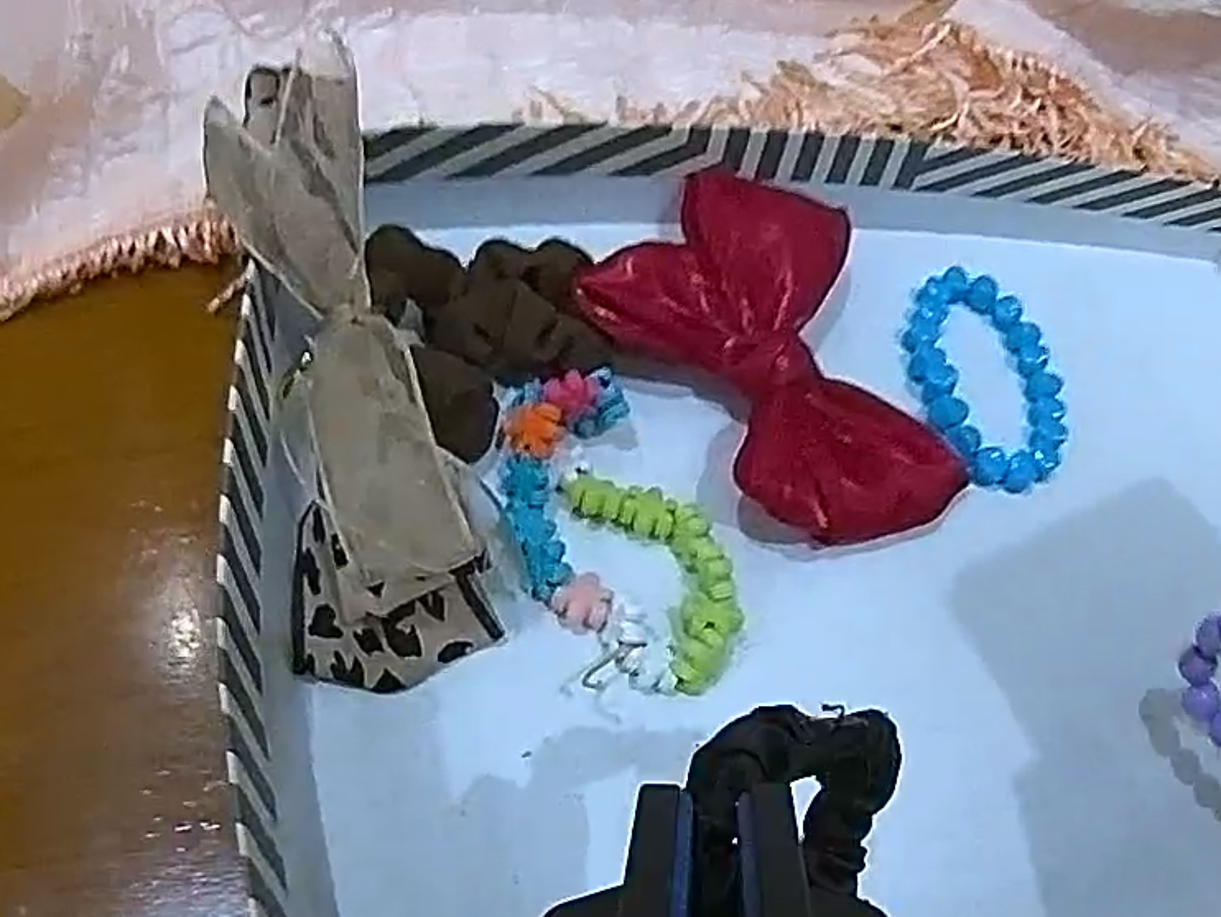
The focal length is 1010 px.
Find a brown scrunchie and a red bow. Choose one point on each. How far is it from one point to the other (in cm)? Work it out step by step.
Brown scrunchie: pixel (494, 315), depth ≈ 22.6 cm
Red bow: pixel (723, 300), depth ≈ 24.5 cm
Gap across the image ≈ 5.4 cm
Depth gap = 24.5 − 22.6 = 1.9 cm
Total distance = √(gap across the image² + depth gap²) = √(5.4² + 1.9²) = 5.7 cm
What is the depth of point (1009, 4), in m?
0.355
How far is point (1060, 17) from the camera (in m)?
0.355
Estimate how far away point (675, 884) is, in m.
0.099
